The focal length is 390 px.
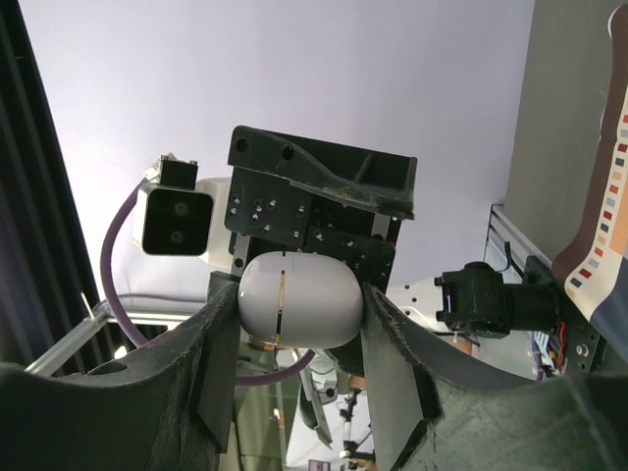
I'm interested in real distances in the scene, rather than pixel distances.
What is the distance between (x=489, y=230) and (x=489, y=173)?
11.8 cm

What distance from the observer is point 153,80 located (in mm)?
742

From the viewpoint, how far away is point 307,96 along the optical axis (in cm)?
72.3

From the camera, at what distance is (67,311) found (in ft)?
6.780

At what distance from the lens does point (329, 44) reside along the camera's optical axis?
2.247 ft

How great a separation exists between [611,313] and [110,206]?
909mm

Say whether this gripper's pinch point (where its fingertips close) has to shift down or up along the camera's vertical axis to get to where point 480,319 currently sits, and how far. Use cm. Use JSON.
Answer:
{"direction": "down", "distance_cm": 8.0}

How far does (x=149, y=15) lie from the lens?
2.292 ft

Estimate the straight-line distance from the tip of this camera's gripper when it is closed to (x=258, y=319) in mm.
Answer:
26

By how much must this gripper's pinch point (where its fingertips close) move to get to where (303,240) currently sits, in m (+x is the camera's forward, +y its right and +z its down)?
(0.071, -0.002, -0.019)

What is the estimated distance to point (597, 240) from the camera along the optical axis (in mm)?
424

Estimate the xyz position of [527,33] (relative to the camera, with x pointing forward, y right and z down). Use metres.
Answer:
(0.635, 0.357, -0.342)

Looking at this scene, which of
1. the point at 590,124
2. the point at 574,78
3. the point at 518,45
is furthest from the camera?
the point at 518,45

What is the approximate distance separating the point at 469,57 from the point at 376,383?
70.8 centimetres

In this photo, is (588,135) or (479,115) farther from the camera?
(479,115)

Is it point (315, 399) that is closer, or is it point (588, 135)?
point (588, 135)

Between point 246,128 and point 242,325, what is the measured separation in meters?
0.119

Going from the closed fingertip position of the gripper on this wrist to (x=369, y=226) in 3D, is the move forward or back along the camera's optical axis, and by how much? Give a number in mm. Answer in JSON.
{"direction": "forward", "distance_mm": 72}

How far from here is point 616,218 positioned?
15.40 inches

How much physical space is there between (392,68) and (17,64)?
1.708 meters

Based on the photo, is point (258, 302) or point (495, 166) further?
point (495, 166)

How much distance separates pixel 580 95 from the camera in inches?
18.09

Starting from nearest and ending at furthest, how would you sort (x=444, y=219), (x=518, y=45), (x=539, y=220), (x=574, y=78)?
1. (x=574, y=78)
2. (x=539, y=220)
3. (x=518, y=45)
4. (x=444, y=219)

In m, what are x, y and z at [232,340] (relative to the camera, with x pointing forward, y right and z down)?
(0.112, -0.024, 0.030)

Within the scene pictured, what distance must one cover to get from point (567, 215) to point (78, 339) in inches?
39.03

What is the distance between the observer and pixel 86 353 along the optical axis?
2.336 metres

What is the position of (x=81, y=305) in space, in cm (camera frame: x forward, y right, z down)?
(208.1, -126.7, 36.6)
